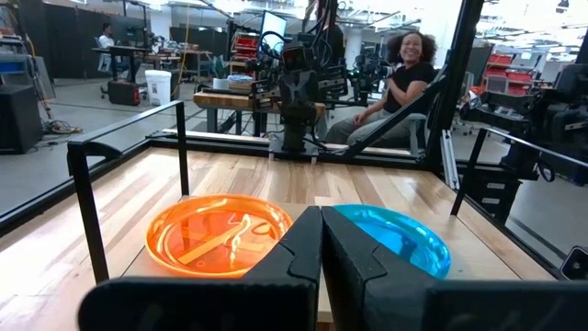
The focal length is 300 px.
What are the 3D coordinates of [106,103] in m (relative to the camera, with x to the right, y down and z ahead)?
(-2.979, -1.022, 4.622)

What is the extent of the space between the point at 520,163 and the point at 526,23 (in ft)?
14.00

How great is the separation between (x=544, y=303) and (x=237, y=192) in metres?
0.55

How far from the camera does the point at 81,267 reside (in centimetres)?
33.9

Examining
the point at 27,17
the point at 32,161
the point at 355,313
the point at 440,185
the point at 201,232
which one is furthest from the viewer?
the point at 27,17

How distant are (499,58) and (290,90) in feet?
15.96

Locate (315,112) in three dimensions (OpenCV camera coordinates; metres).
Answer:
(0.046, -0.133, 0.706)

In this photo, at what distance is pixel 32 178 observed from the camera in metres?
2.25

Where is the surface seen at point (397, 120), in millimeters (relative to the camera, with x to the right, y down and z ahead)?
(249, -117, 731)

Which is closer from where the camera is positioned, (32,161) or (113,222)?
(113,222)

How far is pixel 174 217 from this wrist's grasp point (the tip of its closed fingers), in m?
0.29

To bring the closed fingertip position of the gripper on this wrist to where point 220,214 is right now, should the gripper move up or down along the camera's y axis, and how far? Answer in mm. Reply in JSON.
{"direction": "down", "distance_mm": 40}

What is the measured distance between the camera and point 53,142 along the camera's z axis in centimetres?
302.4

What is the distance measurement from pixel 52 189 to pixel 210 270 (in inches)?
14.03

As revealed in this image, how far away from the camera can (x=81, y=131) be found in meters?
3.25

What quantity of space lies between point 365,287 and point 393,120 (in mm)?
723

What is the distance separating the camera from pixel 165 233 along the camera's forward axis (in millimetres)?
324

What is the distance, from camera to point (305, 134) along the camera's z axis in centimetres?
76.2

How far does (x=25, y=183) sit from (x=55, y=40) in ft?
11.36

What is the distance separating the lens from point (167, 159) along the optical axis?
68.7 centimetres

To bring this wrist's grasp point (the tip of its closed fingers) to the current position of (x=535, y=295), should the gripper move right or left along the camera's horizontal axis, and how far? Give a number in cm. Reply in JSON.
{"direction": "right", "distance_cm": 1.9}

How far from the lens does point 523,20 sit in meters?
3.80

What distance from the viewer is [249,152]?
0.77 meters

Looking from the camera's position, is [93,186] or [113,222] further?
[93,186]

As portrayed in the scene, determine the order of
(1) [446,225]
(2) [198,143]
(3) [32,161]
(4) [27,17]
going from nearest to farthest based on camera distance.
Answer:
(1) [446,225]
(2) [198,143]
(3) [32,161]
(4) [27,17]

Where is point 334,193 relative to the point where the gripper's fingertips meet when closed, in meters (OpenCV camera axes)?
(0.067, 0.031, 0.488)

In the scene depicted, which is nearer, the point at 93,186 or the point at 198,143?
the point at 93,186
